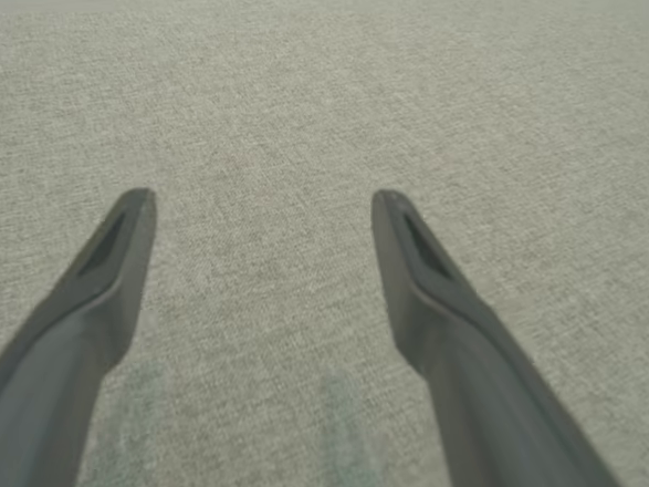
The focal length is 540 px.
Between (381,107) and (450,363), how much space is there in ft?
0.554

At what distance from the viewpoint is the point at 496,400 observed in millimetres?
71

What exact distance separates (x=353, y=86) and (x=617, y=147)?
0.115 metres

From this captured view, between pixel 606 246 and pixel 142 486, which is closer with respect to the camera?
pixel 142 486

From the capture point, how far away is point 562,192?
0.213 meters

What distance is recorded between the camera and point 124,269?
0.081 m

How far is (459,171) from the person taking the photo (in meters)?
0.208

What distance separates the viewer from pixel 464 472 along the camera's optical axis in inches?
2.85

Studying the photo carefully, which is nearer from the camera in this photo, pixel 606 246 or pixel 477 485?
pixel 477 485

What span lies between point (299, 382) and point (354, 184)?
7.9 cm

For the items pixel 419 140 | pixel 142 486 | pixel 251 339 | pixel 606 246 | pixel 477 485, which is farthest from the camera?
pixel 419 140

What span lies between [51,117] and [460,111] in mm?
170

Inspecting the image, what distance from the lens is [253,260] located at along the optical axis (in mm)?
160

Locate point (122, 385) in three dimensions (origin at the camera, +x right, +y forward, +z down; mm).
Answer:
(-48, 128, 34)

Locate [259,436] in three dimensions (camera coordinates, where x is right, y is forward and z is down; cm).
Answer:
(-1.5, 12.9, 4.4)

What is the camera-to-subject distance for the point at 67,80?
0.205m

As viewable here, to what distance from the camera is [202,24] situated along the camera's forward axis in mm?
261

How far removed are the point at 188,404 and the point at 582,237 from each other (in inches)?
5.66

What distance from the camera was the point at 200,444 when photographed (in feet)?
0.409

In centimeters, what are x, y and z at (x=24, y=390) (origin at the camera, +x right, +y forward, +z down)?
(-3.6, 6.3, 1.8)

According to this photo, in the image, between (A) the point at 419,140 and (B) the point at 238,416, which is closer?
(B) the point at 238,416

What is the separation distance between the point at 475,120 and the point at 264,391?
156 mm

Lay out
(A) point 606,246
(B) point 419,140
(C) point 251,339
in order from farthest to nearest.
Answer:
1. (B) point 419,140
2. (A) point 606,246
3. (C) point 251,339
